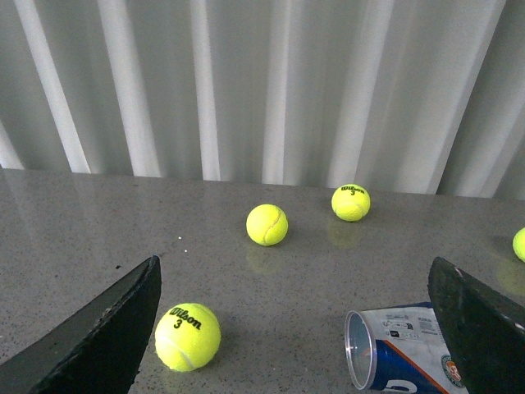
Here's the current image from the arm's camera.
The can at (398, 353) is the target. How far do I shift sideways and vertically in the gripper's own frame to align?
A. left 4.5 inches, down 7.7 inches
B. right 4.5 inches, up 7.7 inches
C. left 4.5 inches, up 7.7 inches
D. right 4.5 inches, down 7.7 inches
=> D. right 4.5 inches, down 7.7 inches
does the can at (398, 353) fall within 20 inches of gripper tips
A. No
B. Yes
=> B. Yes
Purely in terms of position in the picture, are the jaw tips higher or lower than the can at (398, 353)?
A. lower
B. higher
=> B. higher
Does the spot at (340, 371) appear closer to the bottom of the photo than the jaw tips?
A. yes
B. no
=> A. yes
